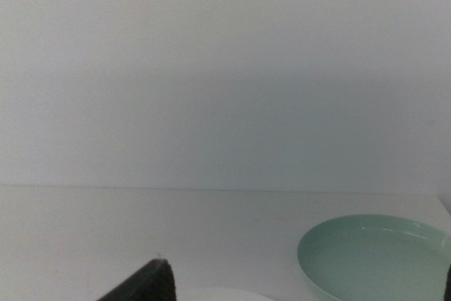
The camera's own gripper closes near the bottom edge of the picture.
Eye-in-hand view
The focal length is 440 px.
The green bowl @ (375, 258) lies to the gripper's right.
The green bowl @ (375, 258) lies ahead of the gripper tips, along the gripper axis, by 34 centimeters.
